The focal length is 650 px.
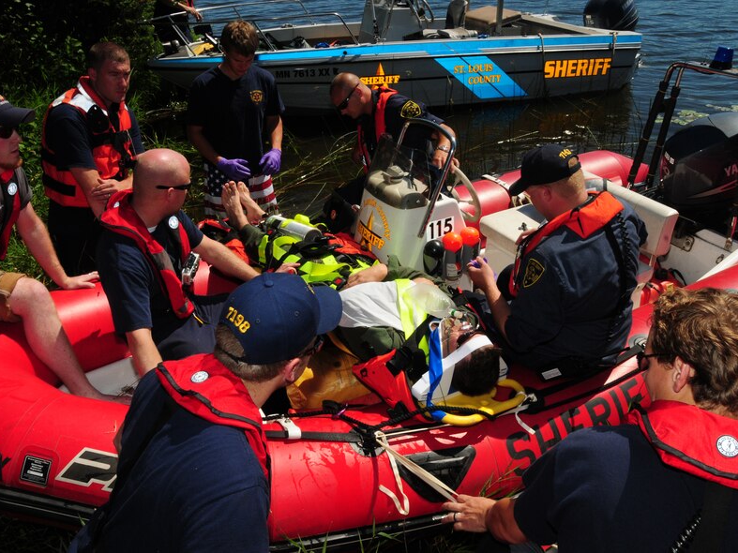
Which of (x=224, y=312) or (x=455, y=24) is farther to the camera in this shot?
(x=455, y=24)

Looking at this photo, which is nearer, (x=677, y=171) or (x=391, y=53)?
(x=677, y=171)

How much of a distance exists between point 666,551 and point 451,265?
2.07 m

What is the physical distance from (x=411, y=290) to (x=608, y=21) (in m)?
8.24

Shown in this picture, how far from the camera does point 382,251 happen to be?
11.3ft

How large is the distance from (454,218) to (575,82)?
632 cm

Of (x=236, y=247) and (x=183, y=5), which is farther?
(x=183, y=5)

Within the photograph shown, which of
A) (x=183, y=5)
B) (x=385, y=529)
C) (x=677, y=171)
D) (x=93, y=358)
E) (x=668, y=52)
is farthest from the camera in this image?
(x=668, y=52)

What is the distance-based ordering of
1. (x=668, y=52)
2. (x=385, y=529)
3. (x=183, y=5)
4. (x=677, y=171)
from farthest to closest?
(x=668, y=52), (x=183, y=5), (x=677, y=171), (x=385, y=529)

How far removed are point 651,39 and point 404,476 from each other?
38.8 feet

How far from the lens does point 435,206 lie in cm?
349

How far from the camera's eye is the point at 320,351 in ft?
9.70

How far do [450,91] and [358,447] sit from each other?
669 centimetres

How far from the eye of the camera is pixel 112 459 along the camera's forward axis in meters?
2.44

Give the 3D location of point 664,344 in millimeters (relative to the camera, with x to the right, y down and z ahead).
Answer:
(740, 170, 1615)

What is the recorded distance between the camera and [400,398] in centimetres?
263

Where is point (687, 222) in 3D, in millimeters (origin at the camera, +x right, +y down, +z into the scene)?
(2000, -338, 4044)

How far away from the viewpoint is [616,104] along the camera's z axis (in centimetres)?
923

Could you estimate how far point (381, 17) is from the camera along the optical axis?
346 inches

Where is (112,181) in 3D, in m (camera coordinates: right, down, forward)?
(-1.42, -0.53, 3.61)

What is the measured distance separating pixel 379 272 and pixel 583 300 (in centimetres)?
96

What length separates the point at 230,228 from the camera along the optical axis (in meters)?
3.83

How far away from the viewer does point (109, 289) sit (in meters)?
2.61
